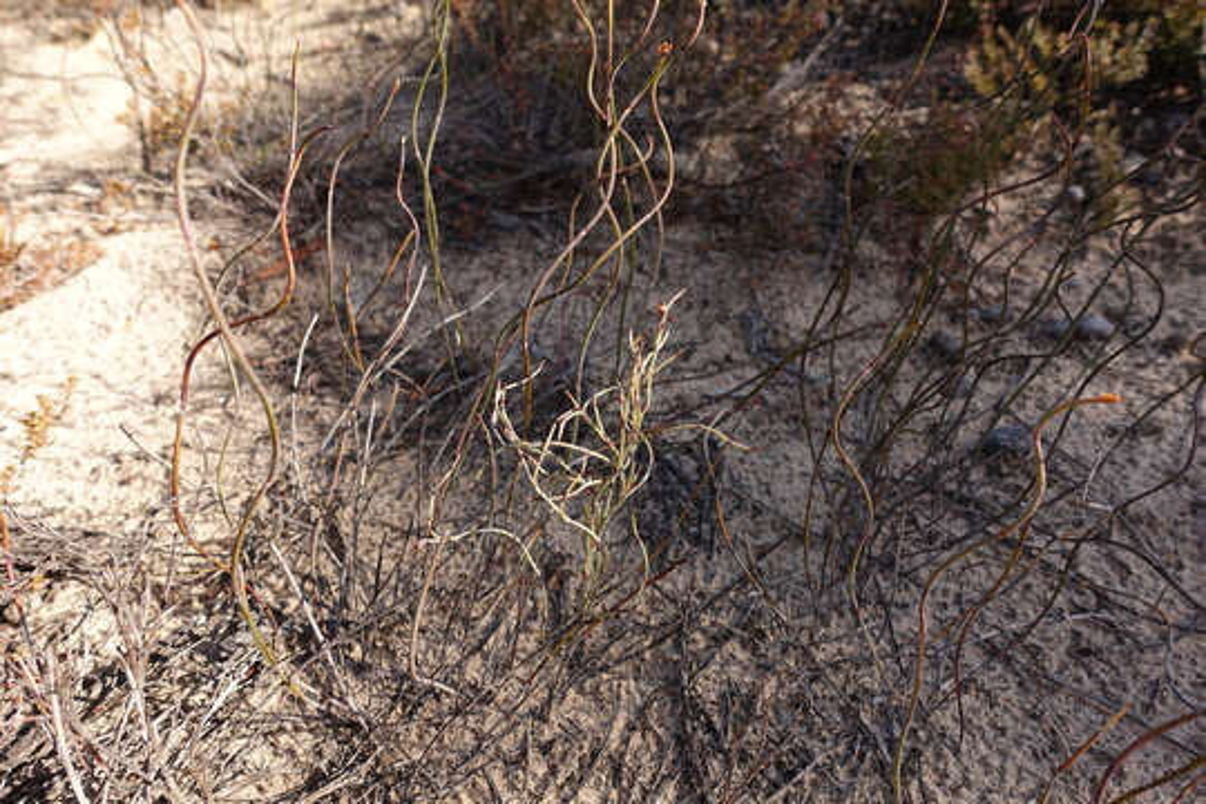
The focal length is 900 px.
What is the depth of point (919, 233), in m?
0.552
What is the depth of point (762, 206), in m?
0.557
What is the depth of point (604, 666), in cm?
37.7
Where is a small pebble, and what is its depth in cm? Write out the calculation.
Pixel: (1082, 329)
Edge pixels: (1041, 329), (1115, 327)
Size in the image = √((1115 - 1041)² + (329 - 327)²) = 74 px
Actual size ≈ 4.2 cm
Depth = focal length · actual size / size in the image = 900 · 4.2 / 74 = 51.1 cm
